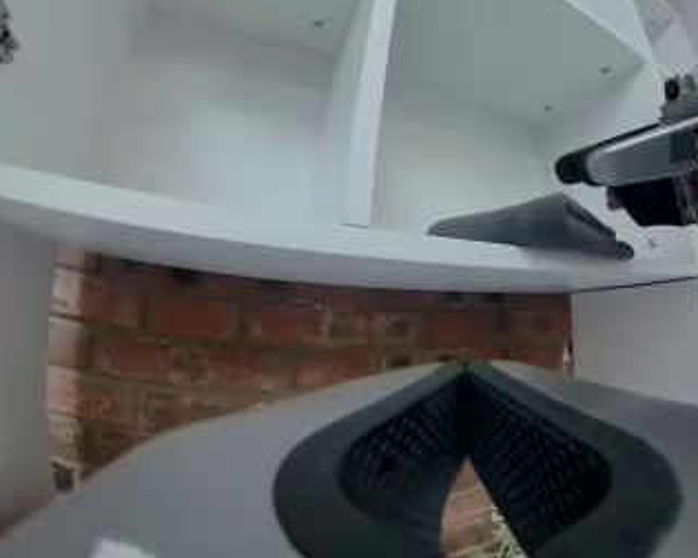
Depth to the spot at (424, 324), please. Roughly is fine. about 50 cm
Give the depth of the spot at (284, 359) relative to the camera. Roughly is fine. about 46 cm
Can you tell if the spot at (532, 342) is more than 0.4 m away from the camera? yes
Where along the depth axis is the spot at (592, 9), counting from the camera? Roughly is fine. about 36 cm
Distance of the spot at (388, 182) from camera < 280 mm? no
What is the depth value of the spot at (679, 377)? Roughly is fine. about 28 cm
